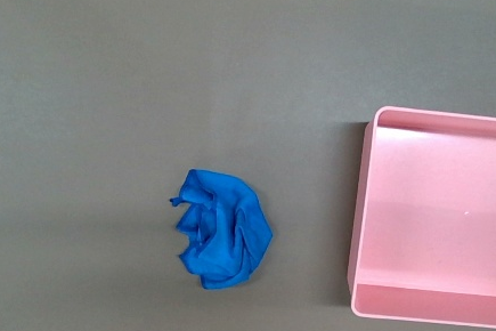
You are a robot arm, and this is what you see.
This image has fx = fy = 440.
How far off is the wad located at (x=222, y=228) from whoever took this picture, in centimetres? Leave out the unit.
57.1
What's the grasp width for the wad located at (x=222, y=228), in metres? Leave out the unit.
0.115
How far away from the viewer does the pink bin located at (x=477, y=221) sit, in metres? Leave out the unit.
0.597
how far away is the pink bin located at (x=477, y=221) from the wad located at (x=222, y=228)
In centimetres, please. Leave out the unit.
34.3
